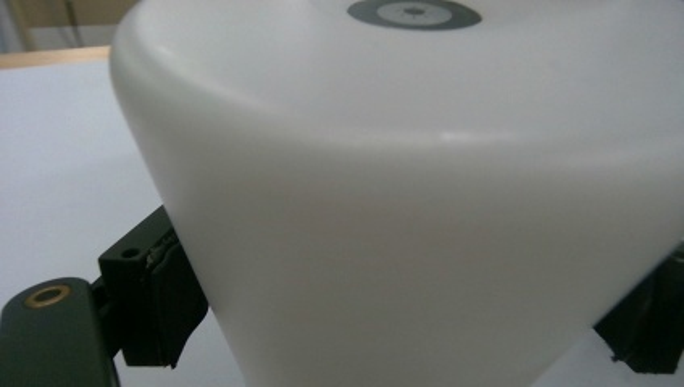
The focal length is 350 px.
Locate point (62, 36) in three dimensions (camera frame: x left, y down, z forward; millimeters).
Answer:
(1018, -573, 1264)

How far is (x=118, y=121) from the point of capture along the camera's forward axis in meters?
0.27

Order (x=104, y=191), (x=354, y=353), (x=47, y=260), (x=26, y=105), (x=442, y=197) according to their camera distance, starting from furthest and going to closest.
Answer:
(x=26, y=105) → (x=104, y=191) → (x=47, y=260) → (x=354, y=353) → (x=442, y=197)

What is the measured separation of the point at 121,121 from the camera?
274mm

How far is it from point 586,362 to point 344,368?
6.61 inches

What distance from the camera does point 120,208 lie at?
0.680 feet

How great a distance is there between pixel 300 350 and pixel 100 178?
0.22m

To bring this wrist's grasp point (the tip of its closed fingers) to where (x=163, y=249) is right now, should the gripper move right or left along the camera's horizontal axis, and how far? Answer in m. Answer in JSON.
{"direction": "left", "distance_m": 0.047}

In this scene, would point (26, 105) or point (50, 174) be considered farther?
point (26, 105)

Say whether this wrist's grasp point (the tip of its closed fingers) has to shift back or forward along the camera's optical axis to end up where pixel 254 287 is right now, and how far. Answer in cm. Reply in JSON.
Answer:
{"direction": "back", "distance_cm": 5.0}

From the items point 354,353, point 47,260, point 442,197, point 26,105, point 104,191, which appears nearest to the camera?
point 442,197

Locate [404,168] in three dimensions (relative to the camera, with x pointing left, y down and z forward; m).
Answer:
(-0.008, -0.003, 0.043)

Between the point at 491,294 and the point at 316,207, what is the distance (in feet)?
0.10

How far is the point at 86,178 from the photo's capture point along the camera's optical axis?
0.22 meters

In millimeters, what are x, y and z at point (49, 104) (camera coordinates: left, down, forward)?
(233, -72, 277)

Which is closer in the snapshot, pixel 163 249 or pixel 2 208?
pixel 163 249

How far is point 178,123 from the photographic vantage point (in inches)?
2.03

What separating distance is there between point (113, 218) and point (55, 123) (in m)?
0.12

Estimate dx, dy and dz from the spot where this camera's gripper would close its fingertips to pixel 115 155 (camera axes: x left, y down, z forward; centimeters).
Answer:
(16.8, -2.8, 13.1)

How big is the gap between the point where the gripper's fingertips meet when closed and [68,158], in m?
0.23

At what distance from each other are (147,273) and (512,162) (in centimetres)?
6.8

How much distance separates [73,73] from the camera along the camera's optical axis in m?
0.32

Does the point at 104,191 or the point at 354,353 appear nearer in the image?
the point at 354,353

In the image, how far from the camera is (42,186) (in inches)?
8.33

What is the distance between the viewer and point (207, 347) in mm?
156

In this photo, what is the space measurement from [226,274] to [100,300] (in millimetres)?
28

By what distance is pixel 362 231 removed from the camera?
0.05 meters
